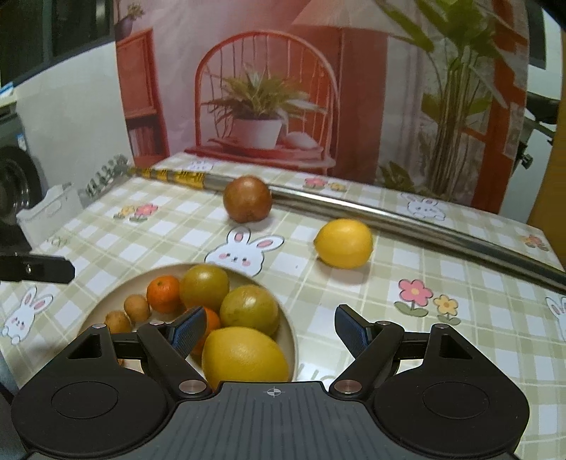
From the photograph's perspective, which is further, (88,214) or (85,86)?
(85,86)

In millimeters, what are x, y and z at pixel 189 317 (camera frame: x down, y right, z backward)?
(34, -39, -118)

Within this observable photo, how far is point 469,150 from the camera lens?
1.600ft

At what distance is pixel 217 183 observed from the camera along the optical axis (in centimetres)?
43.3

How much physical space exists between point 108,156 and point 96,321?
4.218ft

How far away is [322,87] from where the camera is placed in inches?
21.75

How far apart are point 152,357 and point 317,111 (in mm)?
663

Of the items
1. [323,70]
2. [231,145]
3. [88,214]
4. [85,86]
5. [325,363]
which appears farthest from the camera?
[85,86]

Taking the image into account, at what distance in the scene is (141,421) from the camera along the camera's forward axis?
0.130 ft

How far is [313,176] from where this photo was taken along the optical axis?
0.500m

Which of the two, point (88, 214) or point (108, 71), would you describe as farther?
point (108, 71)

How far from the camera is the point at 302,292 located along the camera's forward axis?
26.5 centimetres

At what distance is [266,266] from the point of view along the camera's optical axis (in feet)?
0.976

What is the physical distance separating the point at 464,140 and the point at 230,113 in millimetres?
629

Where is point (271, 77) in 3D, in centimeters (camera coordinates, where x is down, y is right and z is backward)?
(-42.8, 0.2, -57.3)

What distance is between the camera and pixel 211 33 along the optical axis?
0.526 m

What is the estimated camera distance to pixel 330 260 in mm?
276

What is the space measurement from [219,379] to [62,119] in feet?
5.032

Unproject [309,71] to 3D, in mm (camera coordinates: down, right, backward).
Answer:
(-425, 91, -535)

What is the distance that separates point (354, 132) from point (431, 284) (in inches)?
18.67

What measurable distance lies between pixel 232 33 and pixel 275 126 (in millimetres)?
292

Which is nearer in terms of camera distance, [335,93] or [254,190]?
[254,190]

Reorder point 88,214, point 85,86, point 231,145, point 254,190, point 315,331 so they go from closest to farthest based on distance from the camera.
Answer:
point 315,331 → point 254,190 → point 88,214 → point 231,145 → point 85,86
